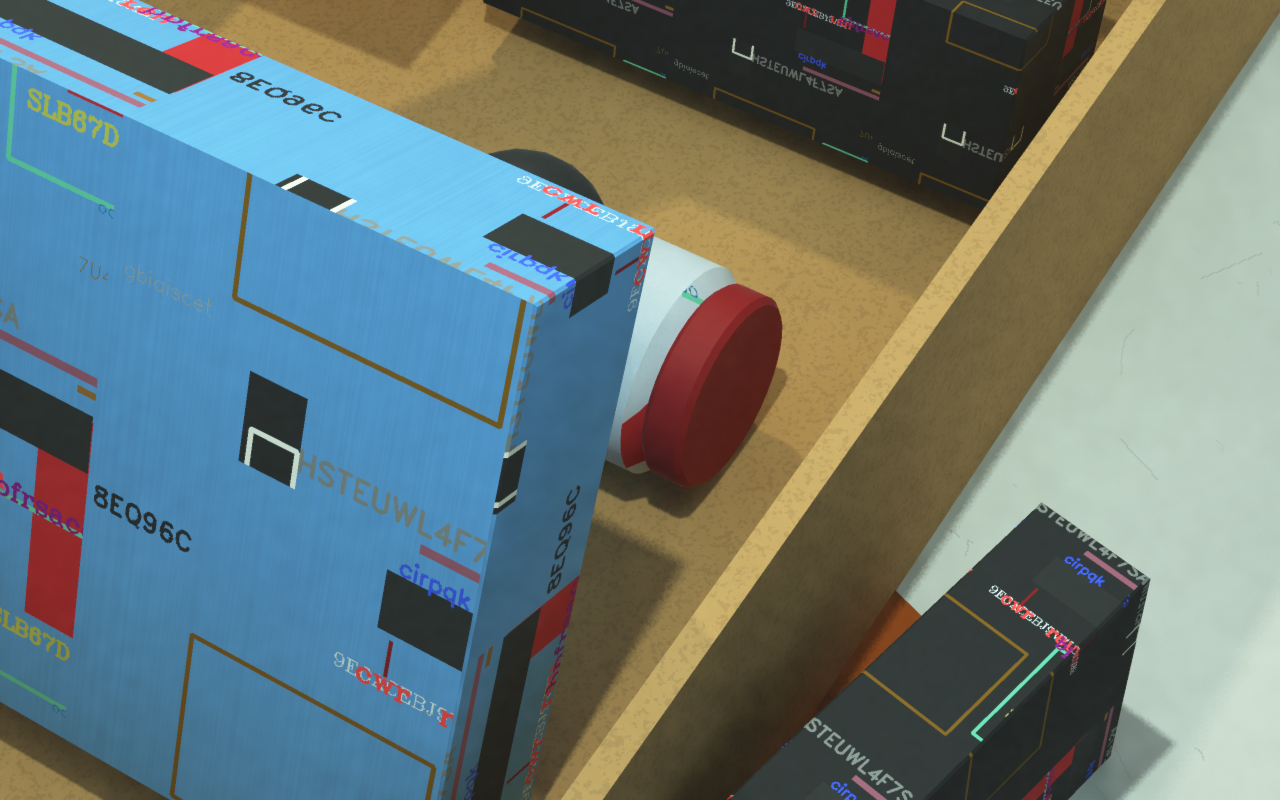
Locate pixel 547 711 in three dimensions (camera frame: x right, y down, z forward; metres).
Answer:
(-0.027, 0.090, 0.734)

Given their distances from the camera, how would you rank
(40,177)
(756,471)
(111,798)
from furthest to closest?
(756,471) → (111,798) → (40,177)

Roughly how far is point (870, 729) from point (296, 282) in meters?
0.190

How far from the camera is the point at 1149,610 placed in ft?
2.643

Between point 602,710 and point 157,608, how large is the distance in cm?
14.8

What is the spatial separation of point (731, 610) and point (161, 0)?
44.0 cm

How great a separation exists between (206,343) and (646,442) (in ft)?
0.580

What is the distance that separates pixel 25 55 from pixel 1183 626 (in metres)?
0.394

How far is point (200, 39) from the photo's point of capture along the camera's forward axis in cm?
70.0

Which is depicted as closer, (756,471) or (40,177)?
(40,177)

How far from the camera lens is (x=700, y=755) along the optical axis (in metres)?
0.694

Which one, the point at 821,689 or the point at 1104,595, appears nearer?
the point at 1104,595

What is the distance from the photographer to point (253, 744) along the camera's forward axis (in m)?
0.716

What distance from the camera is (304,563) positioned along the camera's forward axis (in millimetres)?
680

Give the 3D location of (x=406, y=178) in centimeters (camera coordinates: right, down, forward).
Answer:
(-6.0, -5.7, 65.3)

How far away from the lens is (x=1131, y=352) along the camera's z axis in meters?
0.870

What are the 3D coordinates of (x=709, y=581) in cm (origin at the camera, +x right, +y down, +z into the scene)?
(2.2, 5.8, 81.4)

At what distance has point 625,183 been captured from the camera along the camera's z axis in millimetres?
923

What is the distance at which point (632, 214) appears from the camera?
0.913 m

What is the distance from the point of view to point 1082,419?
0.853 metres

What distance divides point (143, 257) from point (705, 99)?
1.078 ft

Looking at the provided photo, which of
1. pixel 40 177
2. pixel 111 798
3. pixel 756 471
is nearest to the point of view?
pixel 40 177

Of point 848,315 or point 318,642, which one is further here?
point 848,315
